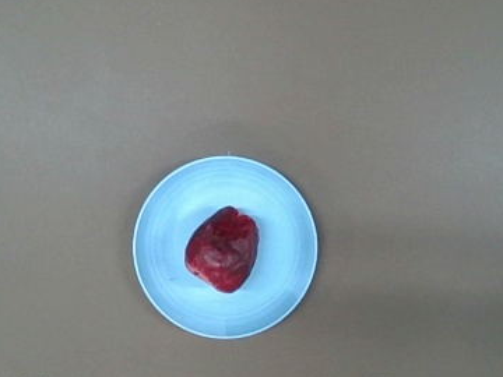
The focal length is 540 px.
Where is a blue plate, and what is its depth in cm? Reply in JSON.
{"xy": [208, 183], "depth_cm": 59.6}
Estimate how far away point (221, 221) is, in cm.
52.4
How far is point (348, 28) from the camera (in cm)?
59.7
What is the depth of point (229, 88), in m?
0.600
